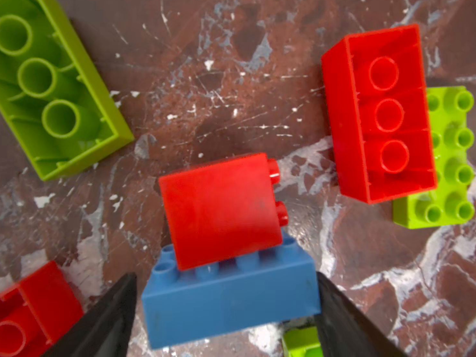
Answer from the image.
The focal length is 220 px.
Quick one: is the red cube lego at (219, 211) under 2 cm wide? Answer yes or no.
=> no
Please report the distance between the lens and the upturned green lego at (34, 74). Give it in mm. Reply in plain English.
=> Measured from the camera, the upturned green lego at (34, 74) is 81 mm away.
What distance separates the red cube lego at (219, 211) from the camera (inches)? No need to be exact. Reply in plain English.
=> In camera coordinates, the red cube lego at (219, 211) has a depth of 3 in.
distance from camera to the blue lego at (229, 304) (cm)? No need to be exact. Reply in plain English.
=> The blue lego at (229, 304) has a depth from the camera of 8 cm.
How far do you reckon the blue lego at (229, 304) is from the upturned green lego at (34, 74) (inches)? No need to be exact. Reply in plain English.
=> The upturned green lego at (34, 74) lies at a distance from the blue lego at (229, 304) of about 4 in.
